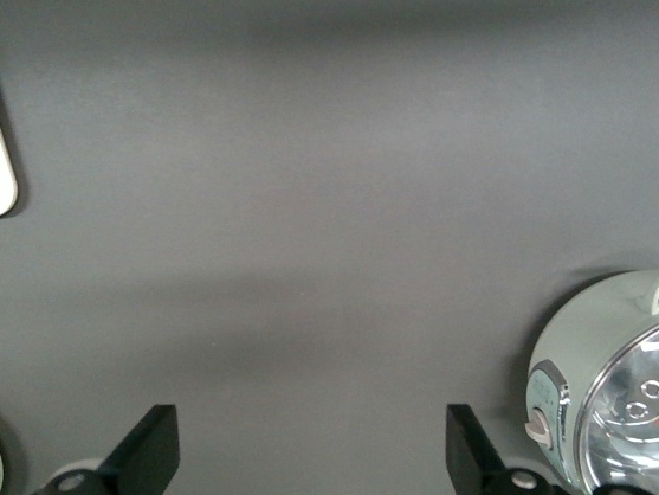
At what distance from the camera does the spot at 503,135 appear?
48.5 centimetres
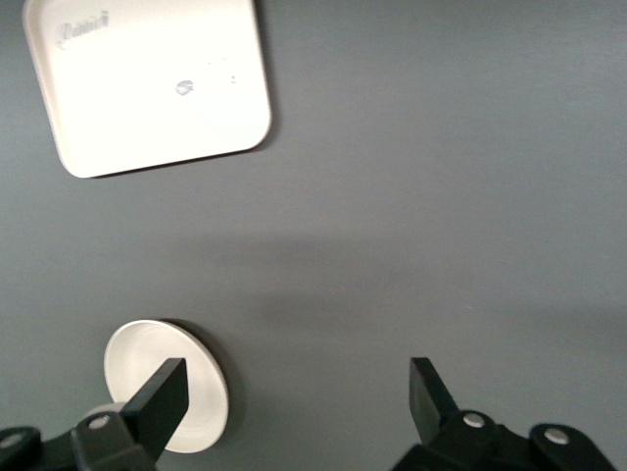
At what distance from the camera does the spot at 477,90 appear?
34.1 centimetres
